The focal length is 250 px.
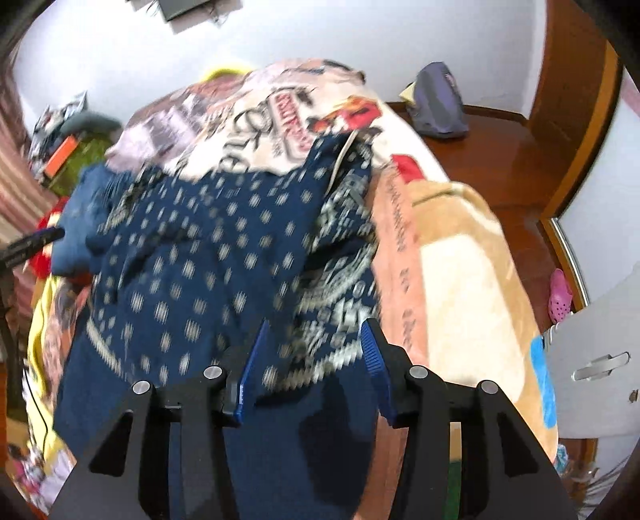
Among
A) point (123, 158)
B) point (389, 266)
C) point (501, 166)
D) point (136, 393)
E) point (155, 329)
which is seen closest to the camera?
point (136, 393)

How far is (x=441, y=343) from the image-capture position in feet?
0.618

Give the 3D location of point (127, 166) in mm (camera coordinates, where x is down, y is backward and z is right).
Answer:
(-260, -475, -490)

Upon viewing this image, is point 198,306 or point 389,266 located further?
point 389,266

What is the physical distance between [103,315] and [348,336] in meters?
0.276

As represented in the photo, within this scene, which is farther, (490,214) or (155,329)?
(490,214)

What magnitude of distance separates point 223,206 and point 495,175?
1301 millimetres

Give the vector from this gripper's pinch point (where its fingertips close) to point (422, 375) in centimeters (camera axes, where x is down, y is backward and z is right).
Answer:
(0.0, 5.9, 3.5)

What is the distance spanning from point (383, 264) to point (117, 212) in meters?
0.424

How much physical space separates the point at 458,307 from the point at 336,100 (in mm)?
484

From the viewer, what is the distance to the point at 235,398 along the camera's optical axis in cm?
6.5

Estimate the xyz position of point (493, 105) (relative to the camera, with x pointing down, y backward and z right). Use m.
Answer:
(-1.136, -1.123, 1.286)

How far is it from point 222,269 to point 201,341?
68 millimetres

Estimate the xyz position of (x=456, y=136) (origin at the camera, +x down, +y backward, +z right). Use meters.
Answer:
(-0.703, -1.047, 0.782)

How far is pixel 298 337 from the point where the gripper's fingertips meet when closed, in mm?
88

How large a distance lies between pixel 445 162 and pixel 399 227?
3.450 feet

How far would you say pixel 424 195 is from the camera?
278mm

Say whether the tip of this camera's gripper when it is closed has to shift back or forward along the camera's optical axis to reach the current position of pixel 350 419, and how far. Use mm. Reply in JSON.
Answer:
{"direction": "forward", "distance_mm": 35}

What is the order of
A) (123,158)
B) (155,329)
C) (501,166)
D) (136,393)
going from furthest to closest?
1. (501,166)
2. (123,158)
3. (155,329)
4. (136,393)

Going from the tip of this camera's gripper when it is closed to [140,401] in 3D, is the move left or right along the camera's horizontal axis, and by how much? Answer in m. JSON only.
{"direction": "left", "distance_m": 0.055}

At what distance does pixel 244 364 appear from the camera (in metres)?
0.079

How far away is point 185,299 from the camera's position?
19.3 cm

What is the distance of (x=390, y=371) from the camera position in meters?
0.077

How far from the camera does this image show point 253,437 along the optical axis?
0.153 metres

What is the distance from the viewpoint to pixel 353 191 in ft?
0.844

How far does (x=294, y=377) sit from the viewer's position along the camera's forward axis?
0.621 ft

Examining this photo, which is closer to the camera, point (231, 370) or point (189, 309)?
point (231, 370)
